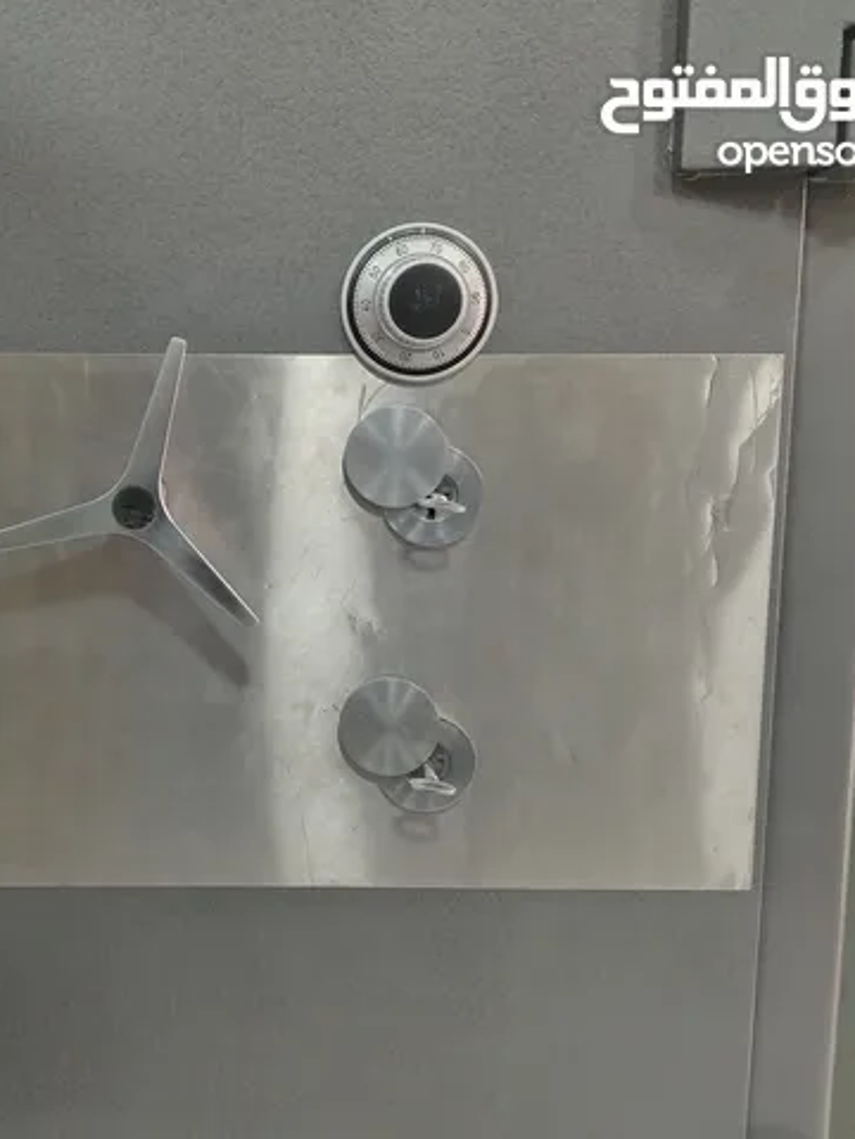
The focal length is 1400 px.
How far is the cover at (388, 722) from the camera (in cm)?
79.1
